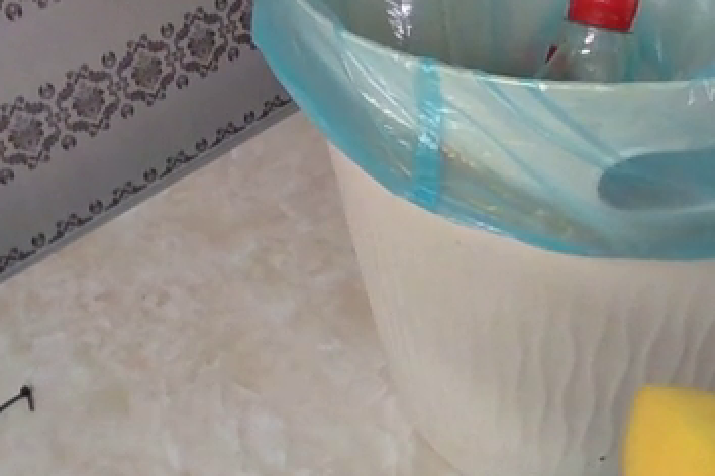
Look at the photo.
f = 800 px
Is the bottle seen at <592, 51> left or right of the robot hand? right
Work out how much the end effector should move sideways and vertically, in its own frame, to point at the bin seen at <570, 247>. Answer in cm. 9.4 right, 8.4 down
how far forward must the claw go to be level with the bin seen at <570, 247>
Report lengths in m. 0.158
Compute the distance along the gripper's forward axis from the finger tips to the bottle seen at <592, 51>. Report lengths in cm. 28.2
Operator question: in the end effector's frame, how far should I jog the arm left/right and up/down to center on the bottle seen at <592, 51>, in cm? 14.0 right, 5.8 down
